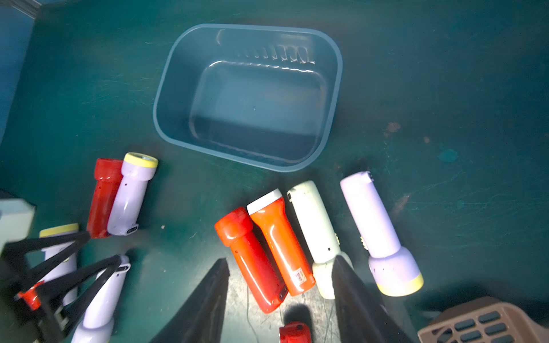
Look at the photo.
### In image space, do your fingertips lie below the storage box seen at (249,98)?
yes

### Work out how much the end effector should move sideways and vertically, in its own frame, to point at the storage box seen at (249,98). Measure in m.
0.05 metres left, 0.04 metres up

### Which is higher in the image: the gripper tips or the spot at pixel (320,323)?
the gripper tips

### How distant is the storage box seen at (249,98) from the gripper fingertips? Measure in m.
0.27 metres

